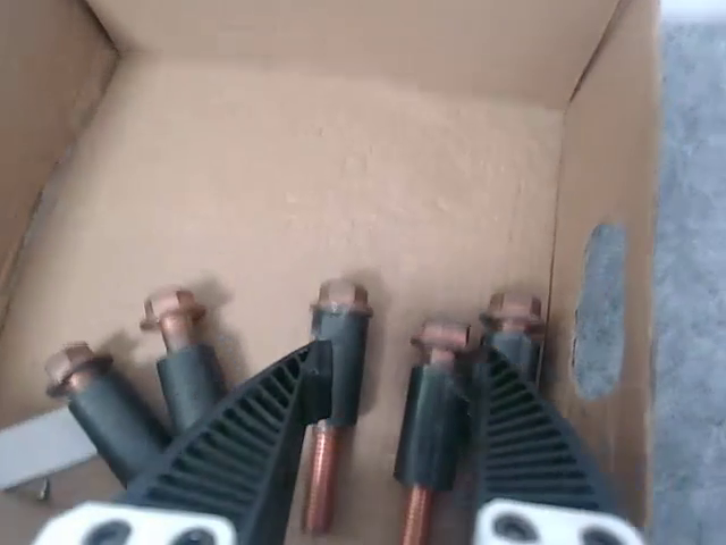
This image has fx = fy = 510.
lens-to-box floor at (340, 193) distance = 192 mm
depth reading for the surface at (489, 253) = 183 mm
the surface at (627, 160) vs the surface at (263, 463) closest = The surface at (263, 463)
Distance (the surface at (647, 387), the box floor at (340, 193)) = 122 mm
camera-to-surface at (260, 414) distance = 102 mm
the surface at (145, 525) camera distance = 72 mm
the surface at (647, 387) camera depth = 107 mm
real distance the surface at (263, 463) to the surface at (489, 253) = 117 mm
